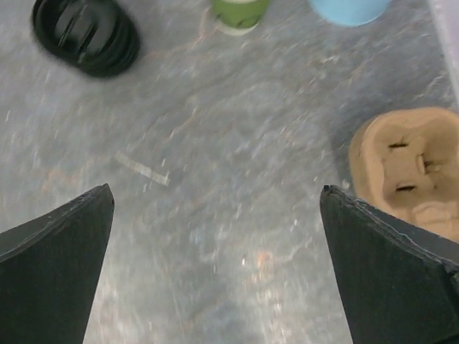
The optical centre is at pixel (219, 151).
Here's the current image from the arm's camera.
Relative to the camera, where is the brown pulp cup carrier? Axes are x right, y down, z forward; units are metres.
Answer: (0.203, 0.020, 0.379)
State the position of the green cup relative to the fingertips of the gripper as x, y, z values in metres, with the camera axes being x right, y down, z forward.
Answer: (0.024, -0.160, 0.235)
